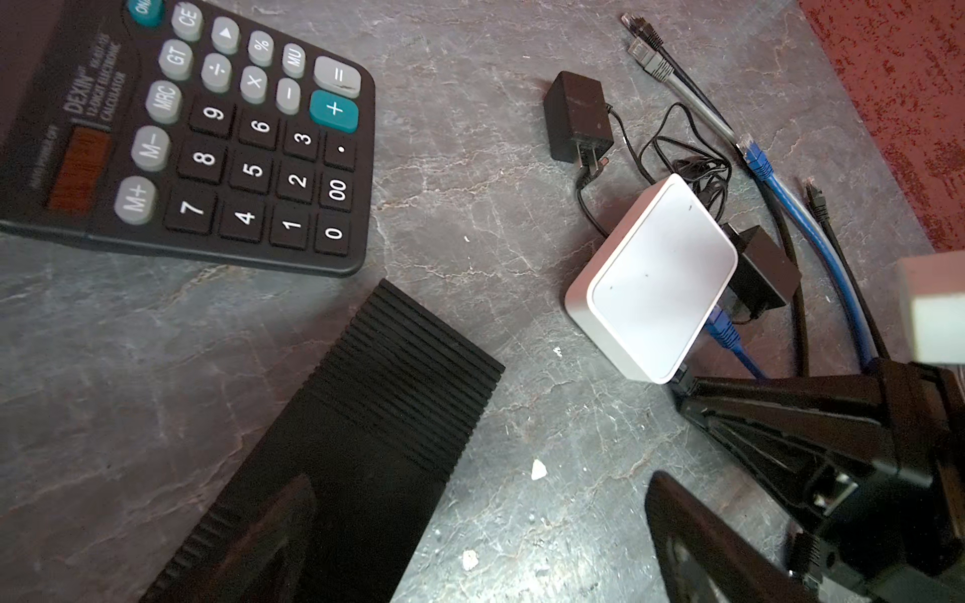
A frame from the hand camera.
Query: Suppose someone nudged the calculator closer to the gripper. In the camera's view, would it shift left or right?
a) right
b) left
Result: a) right
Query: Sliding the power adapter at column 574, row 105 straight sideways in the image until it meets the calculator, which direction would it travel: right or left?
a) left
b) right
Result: a) left
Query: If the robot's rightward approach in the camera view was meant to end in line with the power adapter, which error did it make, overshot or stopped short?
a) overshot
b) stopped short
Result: b) stopped short
